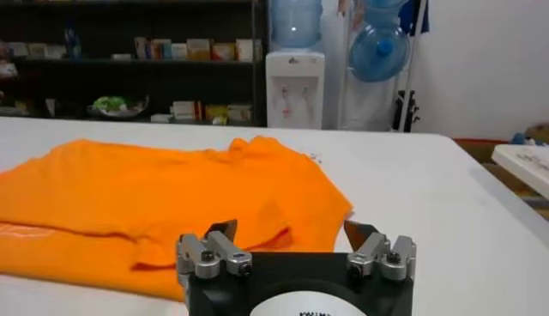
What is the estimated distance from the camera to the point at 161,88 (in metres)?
1.911

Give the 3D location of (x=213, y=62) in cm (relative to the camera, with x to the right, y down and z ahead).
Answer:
(-36.0, -53.9, 156.1)

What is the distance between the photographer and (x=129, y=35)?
1.823 metres

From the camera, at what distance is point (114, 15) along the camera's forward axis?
178.2 cm

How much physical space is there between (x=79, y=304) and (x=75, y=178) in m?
0.261

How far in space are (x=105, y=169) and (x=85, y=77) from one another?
6.331 feet

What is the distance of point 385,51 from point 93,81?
1914mm

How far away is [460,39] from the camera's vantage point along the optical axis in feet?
5.161

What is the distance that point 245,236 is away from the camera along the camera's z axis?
311mm

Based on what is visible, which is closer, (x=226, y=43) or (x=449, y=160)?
(x=449, y=160)

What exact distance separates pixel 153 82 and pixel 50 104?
71.5 centimetres

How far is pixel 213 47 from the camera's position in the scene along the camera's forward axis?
1705mm

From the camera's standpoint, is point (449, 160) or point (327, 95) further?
point (327, 95)

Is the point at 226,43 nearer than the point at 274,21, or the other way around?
the point at 274,21

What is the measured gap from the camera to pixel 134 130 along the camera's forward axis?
64.4 cm

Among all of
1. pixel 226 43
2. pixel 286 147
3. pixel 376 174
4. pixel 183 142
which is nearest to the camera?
pixel 376 174

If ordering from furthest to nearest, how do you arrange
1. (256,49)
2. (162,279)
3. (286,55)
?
1. (256,49)
2. (286,55)
3. (162,279)

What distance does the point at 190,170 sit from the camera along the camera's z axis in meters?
0.456

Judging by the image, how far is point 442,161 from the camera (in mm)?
479

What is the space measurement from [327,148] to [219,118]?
1337 millimetres

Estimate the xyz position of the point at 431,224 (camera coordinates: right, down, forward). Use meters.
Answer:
(0.183, 0.077, 0.331)

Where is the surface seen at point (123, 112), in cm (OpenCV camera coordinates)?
(-97.2, -29.5, 175.3)

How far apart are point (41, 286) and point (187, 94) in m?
1.781
